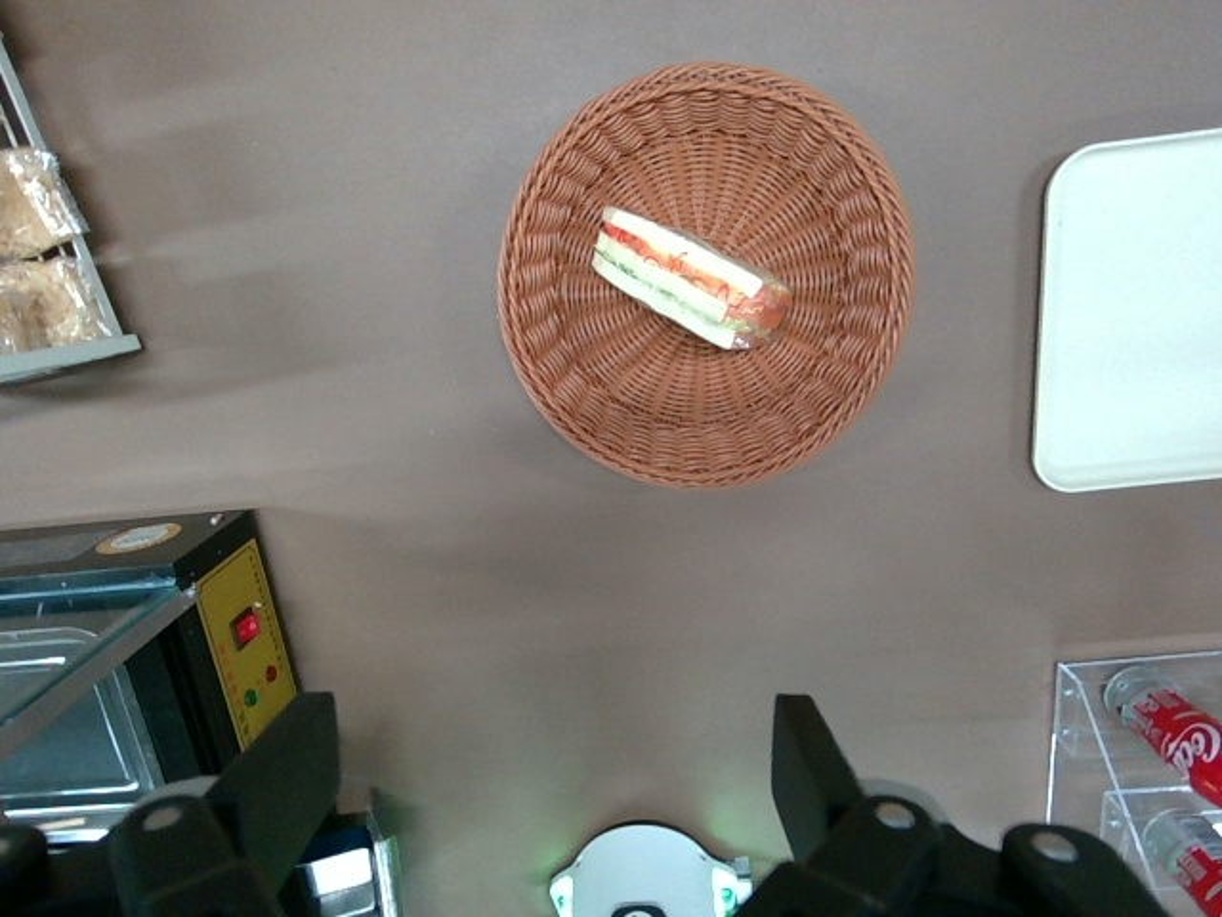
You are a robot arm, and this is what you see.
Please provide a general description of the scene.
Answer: The photo shows a greyish-brown surface, with a wicker basket holding a layered sandwich near the upper centre and part of a pale tray to the right. Wrapped food on a grey rack and a black and yellow oven-like appliance are on the left, while a clear holder with red-labelled drinks is at the lower right. Dark gripper fingers and a white rounded device appear along the bottom edge.
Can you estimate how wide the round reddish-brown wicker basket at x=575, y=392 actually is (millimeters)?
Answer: about 291 mm
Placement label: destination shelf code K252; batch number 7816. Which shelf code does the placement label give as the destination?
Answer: The destination shelf code on the placement label is K252.
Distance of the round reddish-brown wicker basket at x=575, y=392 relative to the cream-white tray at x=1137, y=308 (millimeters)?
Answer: about 438 mm
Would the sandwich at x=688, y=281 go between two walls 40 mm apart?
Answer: no
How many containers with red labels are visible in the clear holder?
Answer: Two containers with red labels are visible in the clear holder.
